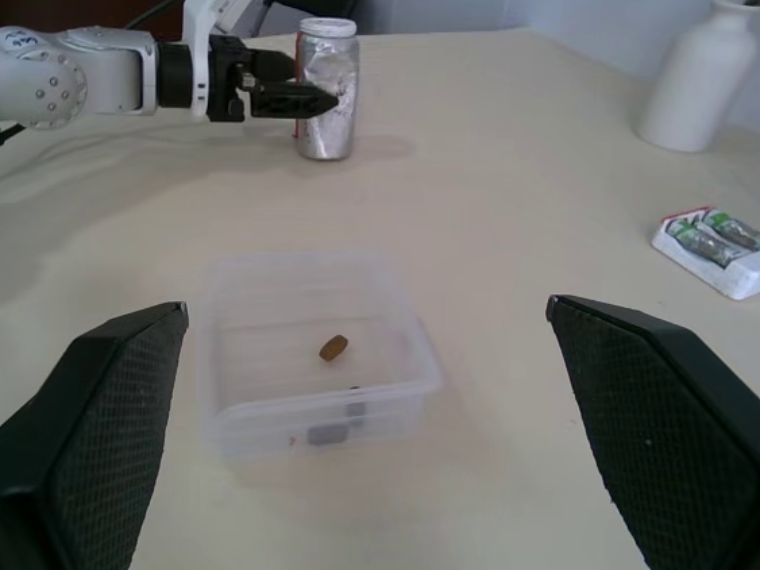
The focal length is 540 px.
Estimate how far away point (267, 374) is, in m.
0.283
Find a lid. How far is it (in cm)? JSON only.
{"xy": [327, 27], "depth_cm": 41.7}
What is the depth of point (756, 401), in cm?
6.3
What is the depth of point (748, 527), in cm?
5.7
